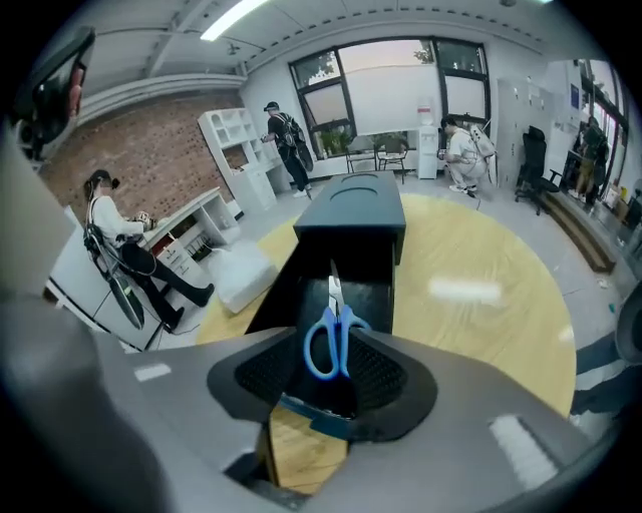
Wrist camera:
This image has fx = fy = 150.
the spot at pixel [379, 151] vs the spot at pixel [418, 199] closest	spot at pixel [418, 199]
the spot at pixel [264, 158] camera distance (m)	2.6
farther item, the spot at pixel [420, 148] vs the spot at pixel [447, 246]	spot at pixel [420, 148]
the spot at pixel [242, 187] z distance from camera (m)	2.2
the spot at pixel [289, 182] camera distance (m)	2.9
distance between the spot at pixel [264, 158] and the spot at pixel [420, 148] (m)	2.8
